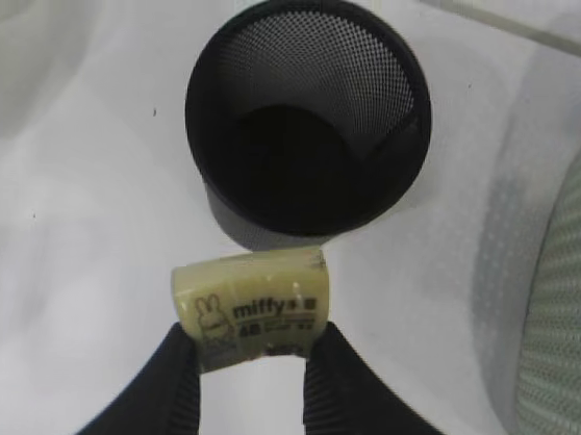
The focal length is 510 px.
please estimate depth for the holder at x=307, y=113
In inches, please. Close to 10.6 in.
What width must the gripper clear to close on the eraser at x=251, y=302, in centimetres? About 2.2 cm, judging by the image.
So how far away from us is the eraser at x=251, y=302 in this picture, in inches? 4.1 in from the camera.
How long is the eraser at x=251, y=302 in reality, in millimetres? Maybe 31 mm.
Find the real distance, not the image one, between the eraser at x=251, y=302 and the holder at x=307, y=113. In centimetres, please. About 18.5 cm.
